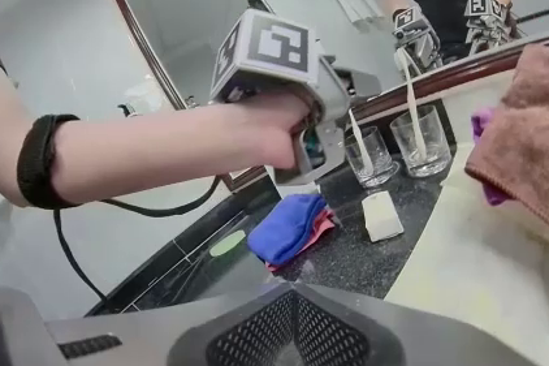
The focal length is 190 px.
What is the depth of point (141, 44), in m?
0.452
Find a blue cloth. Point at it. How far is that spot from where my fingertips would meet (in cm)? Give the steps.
Where the fingertips would meet: pixel (284, 274), depth ≈ 10.7 cm
Blue cloth: pixel (277, 240), depth ≈ 32.8 cm
Ahead = object depth − fingertip depth = 32.8 − 10.7 = 22.1 cm
Right of the fingertips ≈ -2.6 cm
Down from the fingertips ≈ 4.7 cm
Straight-line distance = √(ahead² + right² + down²) = √(22.1² + (-2.6)² + 4.7²) = 22.7 cm
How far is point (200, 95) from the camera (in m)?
1.589
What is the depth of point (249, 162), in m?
0.171
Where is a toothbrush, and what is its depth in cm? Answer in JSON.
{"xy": [422, 149], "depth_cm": 26.9}
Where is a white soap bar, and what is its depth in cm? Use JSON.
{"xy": [379, 210], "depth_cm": 24.0}
